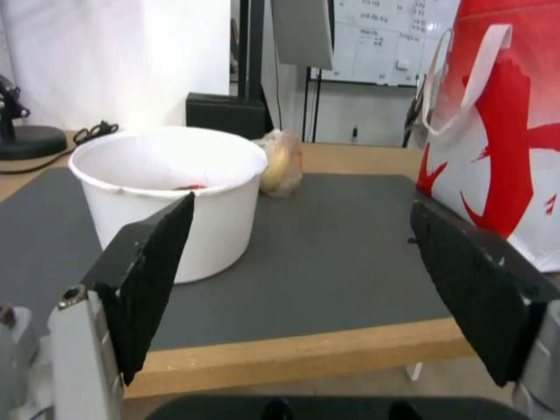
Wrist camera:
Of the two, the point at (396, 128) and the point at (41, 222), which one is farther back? That's the point at (396, 128).
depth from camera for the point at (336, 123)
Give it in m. Its depth is about 3.260 meters.
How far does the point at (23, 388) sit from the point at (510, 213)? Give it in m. About 0.524 meters apart.
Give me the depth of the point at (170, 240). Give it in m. About 0.105 meters from the camera.
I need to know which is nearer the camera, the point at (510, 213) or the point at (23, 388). The point at (23, 388) is nearer the lens.
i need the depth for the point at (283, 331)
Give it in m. 0.284 meters or so.
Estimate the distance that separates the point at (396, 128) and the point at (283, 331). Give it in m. Best guess: 3.570 meters.
